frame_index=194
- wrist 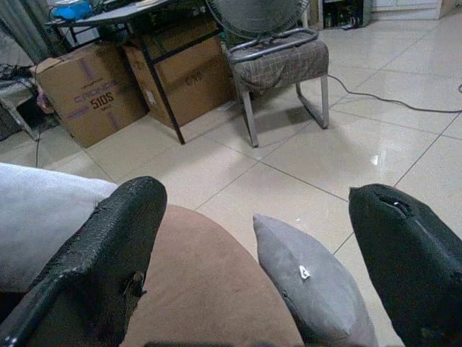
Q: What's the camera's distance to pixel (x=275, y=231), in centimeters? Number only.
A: 57.4
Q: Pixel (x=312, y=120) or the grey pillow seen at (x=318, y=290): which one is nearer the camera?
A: grey pillow seen at (x=318, y=290)
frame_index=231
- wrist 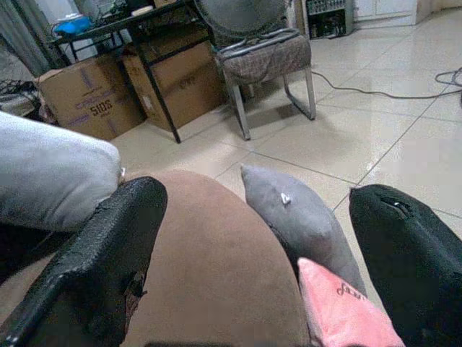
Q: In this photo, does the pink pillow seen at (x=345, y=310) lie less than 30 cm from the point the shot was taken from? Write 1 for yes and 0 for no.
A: 0
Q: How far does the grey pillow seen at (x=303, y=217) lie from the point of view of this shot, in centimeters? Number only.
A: 50.5
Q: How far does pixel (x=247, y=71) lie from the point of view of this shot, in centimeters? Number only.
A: 131.8
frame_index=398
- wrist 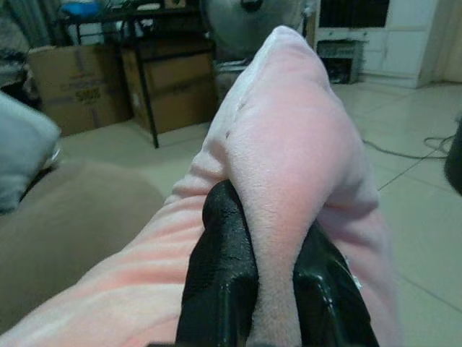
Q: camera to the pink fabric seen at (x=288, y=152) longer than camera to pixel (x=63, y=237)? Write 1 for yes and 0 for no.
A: 0
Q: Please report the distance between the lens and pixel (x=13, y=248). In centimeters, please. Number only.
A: 39.1
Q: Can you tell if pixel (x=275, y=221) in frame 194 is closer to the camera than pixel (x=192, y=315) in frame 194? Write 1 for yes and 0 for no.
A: 0
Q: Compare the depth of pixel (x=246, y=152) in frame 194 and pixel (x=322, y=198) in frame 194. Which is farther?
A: pixel (x=246, y=152) in frame 194
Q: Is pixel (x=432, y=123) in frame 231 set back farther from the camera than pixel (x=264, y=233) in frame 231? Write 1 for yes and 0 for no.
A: 1
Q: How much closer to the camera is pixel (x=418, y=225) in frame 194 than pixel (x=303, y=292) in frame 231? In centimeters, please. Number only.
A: 37.3
